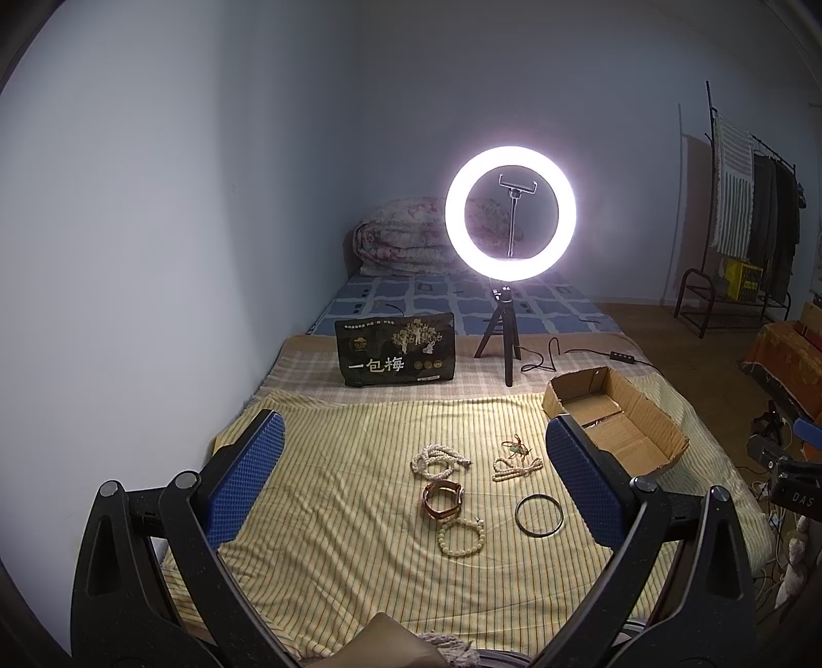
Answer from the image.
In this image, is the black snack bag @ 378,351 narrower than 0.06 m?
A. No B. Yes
A
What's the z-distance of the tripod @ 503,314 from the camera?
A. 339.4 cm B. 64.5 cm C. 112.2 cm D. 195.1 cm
B
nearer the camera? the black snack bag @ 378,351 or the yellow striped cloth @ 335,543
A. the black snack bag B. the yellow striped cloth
B
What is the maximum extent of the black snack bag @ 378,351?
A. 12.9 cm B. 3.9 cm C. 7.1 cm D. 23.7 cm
D
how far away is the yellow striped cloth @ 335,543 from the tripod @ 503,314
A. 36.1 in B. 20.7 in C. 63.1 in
B
